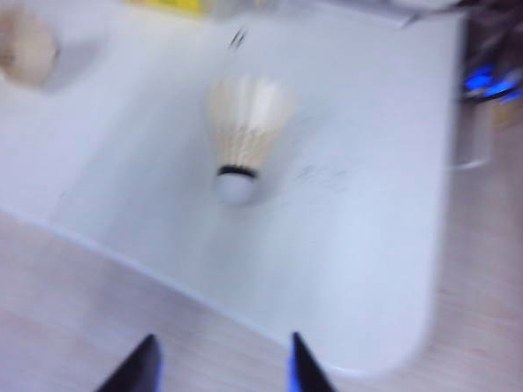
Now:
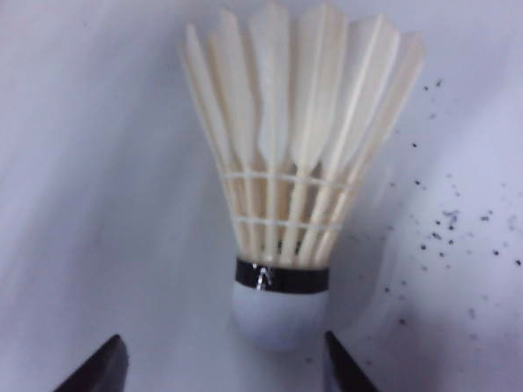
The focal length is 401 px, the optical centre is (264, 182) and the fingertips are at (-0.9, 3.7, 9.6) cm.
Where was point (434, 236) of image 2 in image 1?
[301, 174]
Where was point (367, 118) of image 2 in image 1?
[272, 117]
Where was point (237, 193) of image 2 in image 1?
[221, 140]
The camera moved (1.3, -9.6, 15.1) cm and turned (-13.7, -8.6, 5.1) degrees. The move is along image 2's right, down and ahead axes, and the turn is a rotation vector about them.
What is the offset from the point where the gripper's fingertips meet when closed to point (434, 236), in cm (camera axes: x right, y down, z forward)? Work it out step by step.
Match in image 1: (301, 174)
Lens distortion: small
Corrected for the turn = (301, 174) rotated by (13.7, 8.6, -5.1) degrees = (360, 68)
Parallax in y = 68 - 236 = -168 px
Pixels from centre = 68 - 182 = -114 px
Depth = (focal length · move down - pixels from centre · move ahead) / parallax = (401 · (-9.6) - (-114) · 15.1) / (-168) = (-3849.6 - (-1721.4)) / (-168) = -2128.2 / (-168) = 12.7 cm
Right of the camera = (x - centre x) · depth / focal length = (434 - 264) · 12.7 / 401 = 5.4 cm
Down from the camera = (y - centre y) · depth / focal length = (236 - 182) · 12.7 / 401 = 1.7 cm
From the fingertips = (right, down, depth) - fingertips = (5.4, 1.7, 12.7) - (-0.9, 3.7, 9.6) = (6.3, -2.0, 3.1) cm
Would the fingertips close on that exact spot? no
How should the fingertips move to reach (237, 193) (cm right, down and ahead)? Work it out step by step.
Match in image 1: (221, 140)
Lens distortion: small
Corrected for the turn = (221, 140) rotated by (13.7, 8.6, -5.1) degrees = (273, 41)
Parallax in y = 41 - 193 = -152 px
Pixels from centre = 41 - 182 = -141 px
Depth = (focal length · move down - pixels from centre · move ahead) / parallax = (401 · (-9.6) - (-141) · 15.1) / (-152) = (-3849.6 - (-2129.1)) / (-152) = -1720.5 / (-152) = 11.3 cm
Right of the camera = (x - centre x) · depth / focal length = (237 - 264) · 11.3 / 401 = -0.8 cm
Down from the camera = (y - centre y) · depth / focal length = (193 - 182) · 11.3 / 401 = 0.3 cm
From the fingertips = (right, down, depth) - fingertips = (-0.8, 0.3, 11.3) - (-0.9, 3.7, 9.6) = (0.1, -3.4, 1.7) cm
Would the fingertips close on that exact spot? no
